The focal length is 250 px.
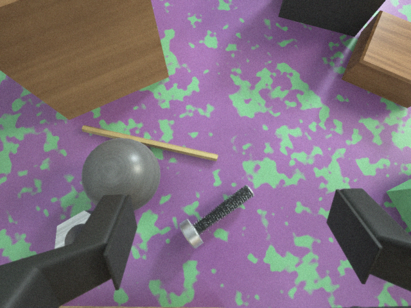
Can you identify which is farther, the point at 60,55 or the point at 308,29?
the point at 308,29

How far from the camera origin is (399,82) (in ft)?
0.475

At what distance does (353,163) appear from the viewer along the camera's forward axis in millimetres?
152

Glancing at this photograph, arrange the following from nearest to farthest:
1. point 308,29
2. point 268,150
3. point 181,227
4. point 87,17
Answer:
point 87,17
point 181,227
point 268,150
point 308,29

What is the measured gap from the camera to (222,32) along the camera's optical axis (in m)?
0.172

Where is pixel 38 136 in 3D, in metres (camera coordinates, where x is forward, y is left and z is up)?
(0.153, 0.101, 0.011)

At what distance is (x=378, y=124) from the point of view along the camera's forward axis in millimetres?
158

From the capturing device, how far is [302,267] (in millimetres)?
138

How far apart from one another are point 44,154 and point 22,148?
0.045 ft

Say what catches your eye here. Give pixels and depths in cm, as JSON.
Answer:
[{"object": "block", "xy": [80, 50], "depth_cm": 11.2}, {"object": "ball", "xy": [121, 171], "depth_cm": 11.1}, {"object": "bolt", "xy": [213, 217], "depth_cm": 13.3}]

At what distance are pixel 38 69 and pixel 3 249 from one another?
0.328 ft

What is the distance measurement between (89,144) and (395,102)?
0.191 meters

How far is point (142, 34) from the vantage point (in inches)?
4.74

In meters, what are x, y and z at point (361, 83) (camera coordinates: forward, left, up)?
(0.158, -0.097, 0.044)

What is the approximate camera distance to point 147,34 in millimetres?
122

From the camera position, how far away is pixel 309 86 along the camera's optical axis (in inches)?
6.44

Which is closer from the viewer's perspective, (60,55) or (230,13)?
(60,55)

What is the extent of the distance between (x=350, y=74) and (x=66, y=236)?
18.5 cm
